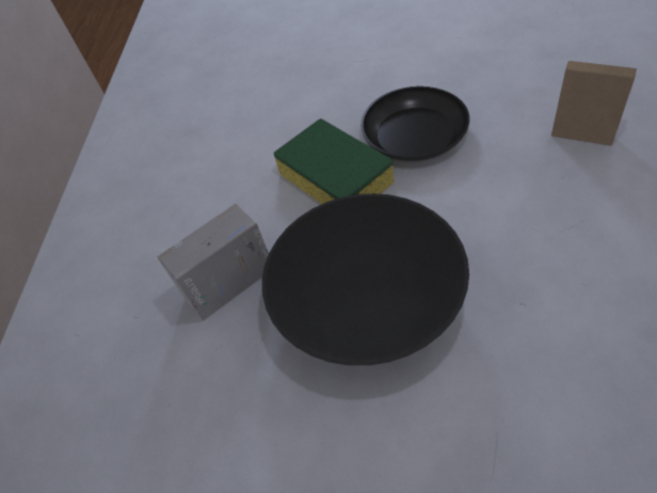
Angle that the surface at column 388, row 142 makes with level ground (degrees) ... 0
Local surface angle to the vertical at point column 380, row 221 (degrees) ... 40
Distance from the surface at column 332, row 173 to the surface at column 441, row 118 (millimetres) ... 141
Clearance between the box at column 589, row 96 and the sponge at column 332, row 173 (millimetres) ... 156
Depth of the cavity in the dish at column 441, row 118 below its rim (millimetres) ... 15
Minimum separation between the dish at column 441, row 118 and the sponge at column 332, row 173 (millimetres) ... 9
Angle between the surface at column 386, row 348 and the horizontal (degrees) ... 41
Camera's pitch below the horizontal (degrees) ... 51
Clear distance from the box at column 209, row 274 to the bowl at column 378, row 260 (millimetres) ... 11
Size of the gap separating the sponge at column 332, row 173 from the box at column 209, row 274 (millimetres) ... 74
